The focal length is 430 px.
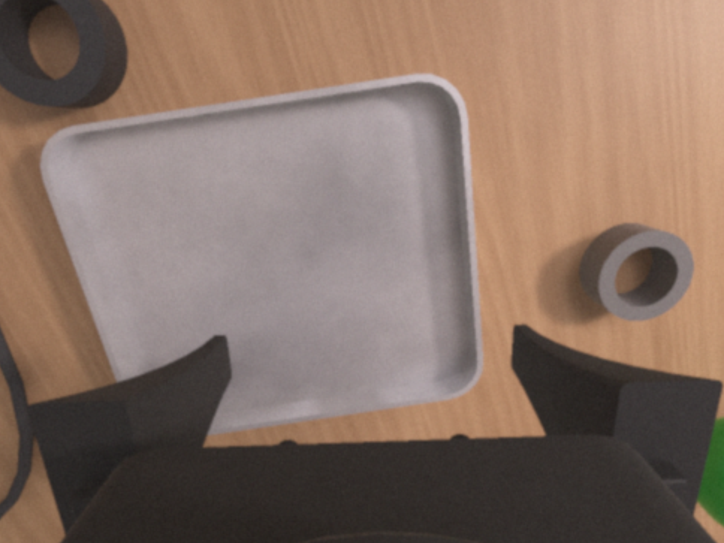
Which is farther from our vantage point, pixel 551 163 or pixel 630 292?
pixel 630 292

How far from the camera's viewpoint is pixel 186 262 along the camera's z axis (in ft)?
0.722

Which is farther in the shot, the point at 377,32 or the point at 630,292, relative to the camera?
the point at 630,292

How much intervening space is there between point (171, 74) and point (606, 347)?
0.886 feet

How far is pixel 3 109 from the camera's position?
19.7 centimetres

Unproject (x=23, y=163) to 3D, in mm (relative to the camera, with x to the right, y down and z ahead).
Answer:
(-161, -51, 205)

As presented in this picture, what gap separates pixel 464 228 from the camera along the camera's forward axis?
213 millimetres

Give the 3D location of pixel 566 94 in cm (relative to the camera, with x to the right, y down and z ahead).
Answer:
(9.8, -8.4, 20.5)

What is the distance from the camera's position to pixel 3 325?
230 millimetres

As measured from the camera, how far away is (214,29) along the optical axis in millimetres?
190

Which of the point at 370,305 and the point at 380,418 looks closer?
the point at 370,305

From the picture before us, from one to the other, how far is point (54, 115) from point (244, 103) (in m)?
0.093

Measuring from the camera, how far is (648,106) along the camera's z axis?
208 mm

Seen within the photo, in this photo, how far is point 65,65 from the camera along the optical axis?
19.2cm

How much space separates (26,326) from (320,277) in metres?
0.160

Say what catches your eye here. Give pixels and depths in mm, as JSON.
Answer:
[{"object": "tray", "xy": [283, 244], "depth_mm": 219}]

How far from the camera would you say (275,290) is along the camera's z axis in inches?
8.93

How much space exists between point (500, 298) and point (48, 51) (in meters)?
0.247
